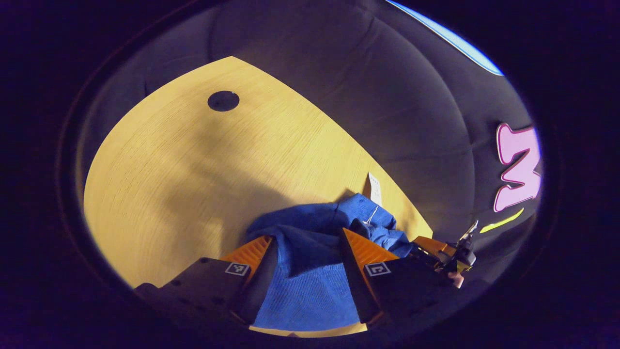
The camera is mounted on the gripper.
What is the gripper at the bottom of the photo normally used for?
It is used for grasping and picking up objects.
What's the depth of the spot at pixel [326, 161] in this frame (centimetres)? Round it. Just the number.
30
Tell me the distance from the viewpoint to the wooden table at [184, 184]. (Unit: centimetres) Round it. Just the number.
16
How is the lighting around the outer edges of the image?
Very dark, almost black
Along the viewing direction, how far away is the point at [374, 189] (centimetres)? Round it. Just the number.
33
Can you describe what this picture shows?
A fisheye view from a gripper with orange and black fingers shows a blue cloth item on a light wooden table, with dark surroundings and a pink letter-like shape at the right.
